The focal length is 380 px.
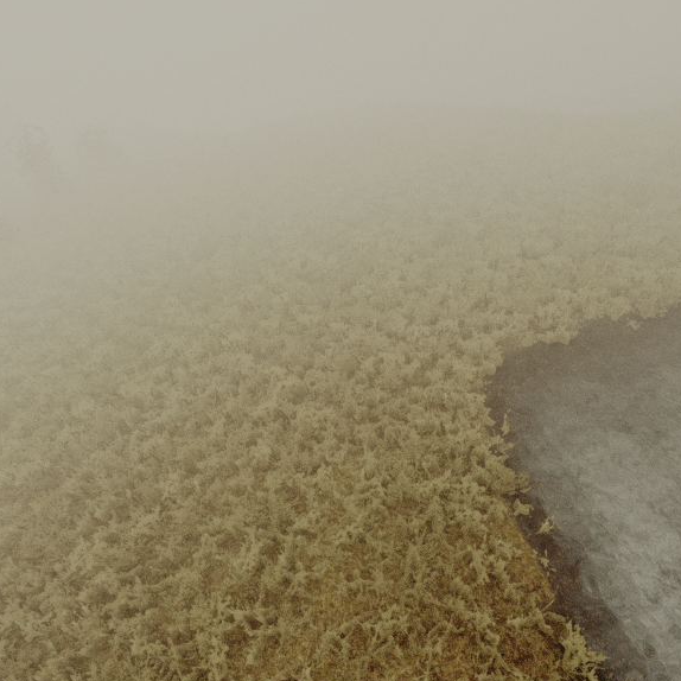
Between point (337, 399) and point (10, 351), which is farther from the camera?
point (10, 351)

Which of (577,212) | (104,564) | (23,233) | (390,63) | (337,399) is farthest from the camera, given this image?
(390,63)

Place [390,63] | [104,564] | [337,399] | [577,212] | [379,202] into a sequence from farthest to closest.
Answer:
[390,63] → [379,202] → [577,212] → [337,399] → [104,564]

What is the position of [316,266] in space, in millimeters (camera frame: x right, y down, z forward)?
(-772, -2393, 12514)

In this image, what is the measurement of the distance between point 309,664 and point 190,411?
5551 mm

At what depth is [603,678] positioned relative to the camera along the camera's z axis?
4340 millimetres

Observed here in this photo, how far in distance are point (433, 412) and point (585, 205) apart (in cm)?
1082

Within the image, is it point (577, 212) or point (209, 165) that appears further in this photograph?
point (209, 165)

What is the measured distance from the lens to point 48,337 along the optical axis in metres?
11.4

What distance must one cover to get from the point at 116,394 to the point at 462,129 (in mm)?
25920

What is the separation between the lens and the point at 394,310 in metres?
10.9

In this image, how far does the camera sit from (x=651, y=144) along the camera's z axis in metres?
18.0

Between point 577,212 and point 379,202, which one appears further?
point 379,202

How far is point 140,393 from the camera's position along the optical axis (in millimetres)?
8998

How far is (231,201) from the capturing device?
19749 millimetres

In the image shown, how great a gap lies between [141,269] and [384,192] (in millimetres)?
10949

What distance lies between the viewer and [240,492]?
7012 mm

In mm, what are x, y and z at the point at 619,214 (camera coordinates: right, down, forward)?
(9647, -4336, 12928)

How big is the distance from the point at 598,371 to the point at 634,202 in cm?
925

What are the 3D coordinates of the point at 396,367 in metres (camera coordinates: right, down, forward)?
(1.29, 0.62, 8.52)

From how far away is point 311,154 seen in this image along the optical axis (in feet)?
83.0
